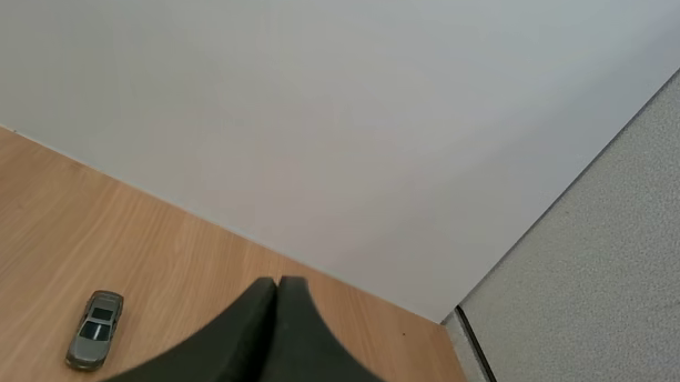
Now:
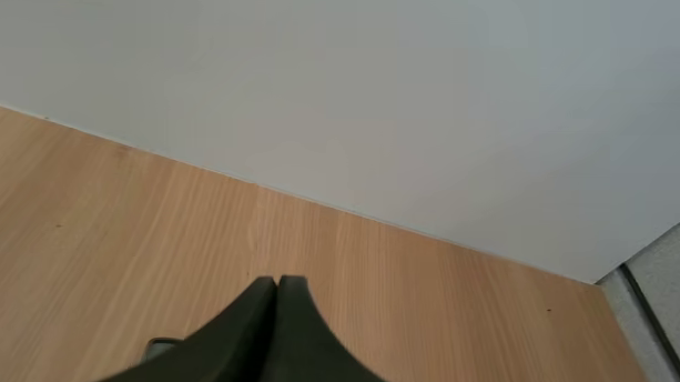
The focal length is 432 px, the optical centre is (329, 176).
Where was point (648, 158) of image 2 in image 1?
[465, 215]
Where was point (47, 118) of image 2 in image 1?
[15, 131]
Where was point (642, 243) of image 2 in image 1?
[469, 287]
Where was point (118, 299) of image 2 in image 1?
[67, 265]
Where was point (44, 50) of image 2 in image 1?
[39, 76]
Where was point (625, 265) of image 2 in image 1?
[459, 307]
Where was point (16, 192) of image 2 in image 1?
out of view
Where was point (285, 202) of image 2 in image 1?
[206, 226]
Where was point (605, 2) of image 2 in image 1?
[429, 105]
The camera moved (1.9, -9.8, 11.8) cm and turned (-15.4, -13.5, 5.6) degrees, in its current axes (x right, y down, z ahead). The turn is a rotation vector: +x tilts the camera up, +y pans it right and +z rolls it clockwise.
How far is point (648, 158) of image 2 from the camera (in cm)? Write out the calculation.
Match in image 1: (465, 215)
Lens distortion: small
Corrected for the turn = (465, 215) rotated by (15.4, 13.5, -5.6) degrees = (590, 74)
Parallax in y = 74 - 158 = -84 px
Pixels from centre = 74 - 176 = -102 px
Depth = (focal length * move down - pixels from centre * move ahead) / parallax = (432 * (-9.8) - (-102) * 11.8) / (-84) = (-4233.6 - (-1203.6)) / (-84) = -3030 / (-84) = 36.1 cm
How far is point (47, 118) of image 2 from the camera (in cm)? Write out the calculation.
Match in image 1: (15, 131)
Lens distortion: small
Corrected for the turn = (15, 131) rotated by (15.4, 13.5, -5.6) degrees = (131, 46)
Parallax in x = 131 - 47 = 84 px
Pixels from centre = 131 - 329 = -198 px
Depth = (focal length * move right - pixels from centre * move ahead) / parallax = (432 * 1.9 - (-198) * 11.8) / 84 = (820.8 - (-2336.4)) / 84 = 3157.2 / 84 = 37.6 cm
